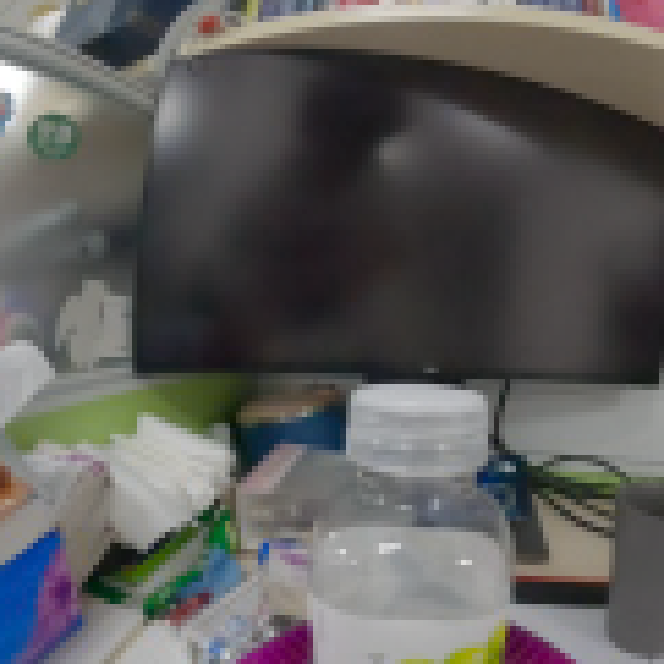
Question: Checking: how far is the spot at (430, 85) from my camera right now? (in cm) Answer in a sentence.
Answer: The spot at (430, 85) sits about 43 cm away.

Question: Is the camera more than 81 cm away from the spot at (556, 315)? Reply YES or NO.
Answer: NO

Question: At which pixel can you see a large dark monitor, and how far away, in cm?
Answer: (403, 216), 43 cm

